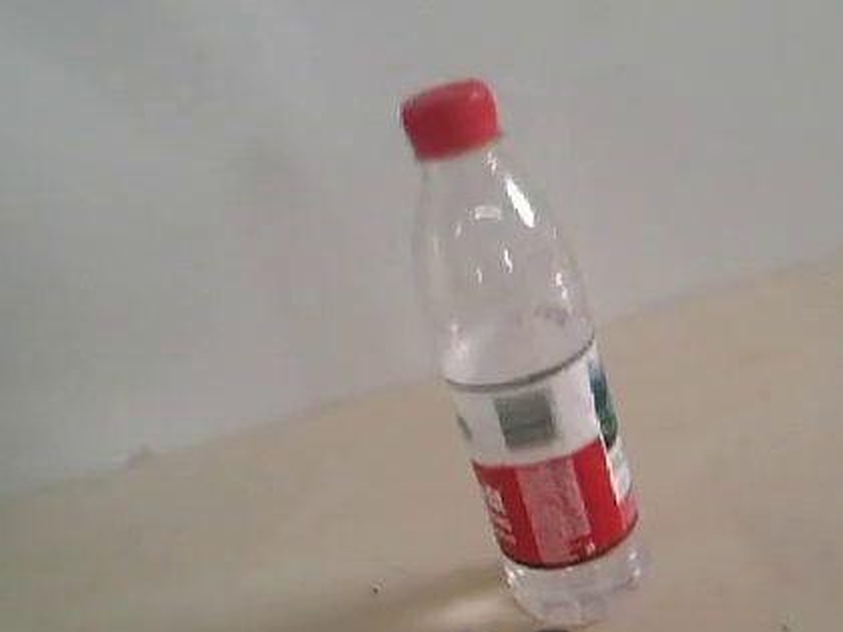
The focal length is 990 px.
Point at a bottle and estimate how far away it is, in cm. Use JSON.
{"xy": [498, 279], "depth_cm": 35.6}
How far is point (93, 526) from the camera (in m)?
0.64
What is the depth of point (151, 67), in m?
0.56
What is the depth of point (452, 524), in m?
0.53
